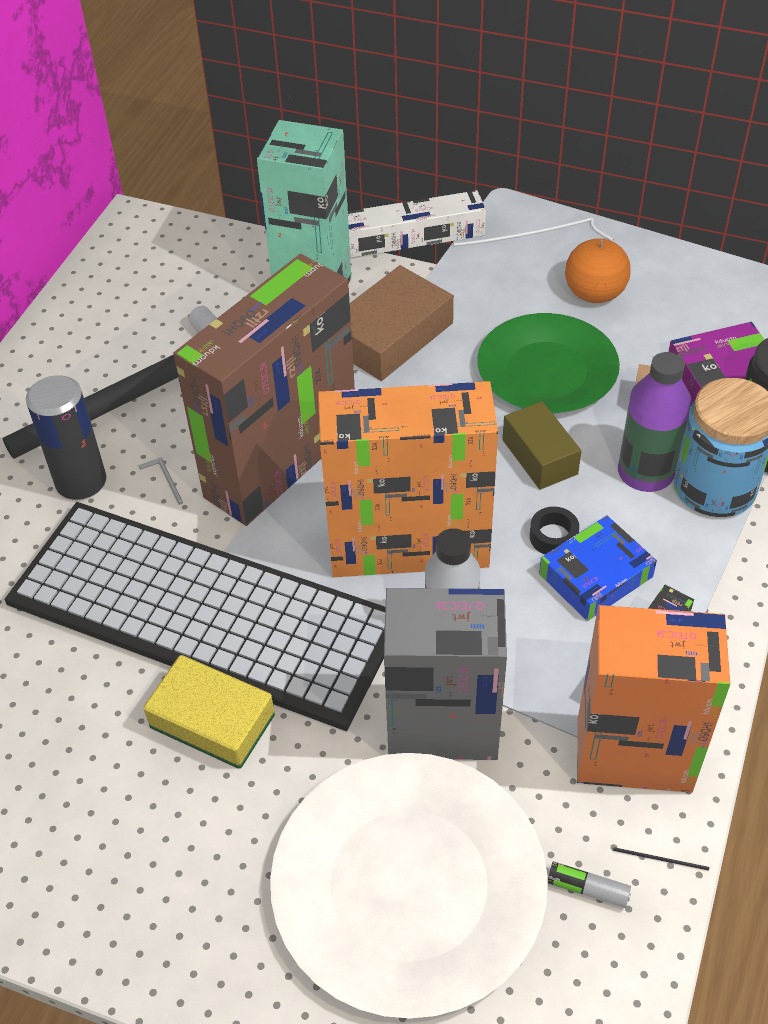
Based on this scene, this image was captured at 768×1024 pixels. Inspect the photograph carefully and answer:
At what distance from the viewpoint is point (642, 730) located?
3.386 ft

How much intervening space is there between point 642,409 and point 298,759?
46.0 centimetres

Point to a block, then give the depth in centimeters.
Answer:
(541, 445), 130.5 centimeters

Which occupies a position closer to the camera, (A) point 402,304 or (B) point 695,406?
(B) point 695,406

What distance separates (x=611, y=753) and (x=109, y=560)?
1.683 feet

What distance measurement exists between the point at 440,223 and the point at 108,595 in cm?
62.0

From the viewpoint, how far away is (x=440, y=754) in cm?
112.3

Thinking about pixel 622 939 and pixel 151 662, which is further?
pixel 151 662

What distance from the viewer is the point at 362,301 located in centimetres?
143.9

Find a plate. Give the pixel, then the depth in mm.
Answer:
[548,362], 1428 mm

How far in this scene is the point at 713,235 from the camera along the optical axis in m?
1.736

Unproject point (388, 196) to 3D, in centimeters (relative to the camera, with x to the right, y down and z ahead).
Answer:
(0.7, -45.8, 188.2)

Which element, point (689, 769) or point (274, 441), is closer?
point (689, 769)

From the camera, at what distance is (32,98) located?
141.5 cm

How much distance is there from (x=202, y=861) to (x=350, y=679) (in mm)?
204

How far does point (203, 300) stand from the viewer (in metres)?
1.515

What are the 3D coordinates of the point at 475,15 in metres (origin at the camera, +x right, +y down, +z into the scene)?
(0.114, -0.618, 1.616)

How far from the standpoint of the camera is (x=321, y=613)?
120.9 centimetres

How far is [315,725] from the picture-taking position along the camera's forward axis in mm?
1157
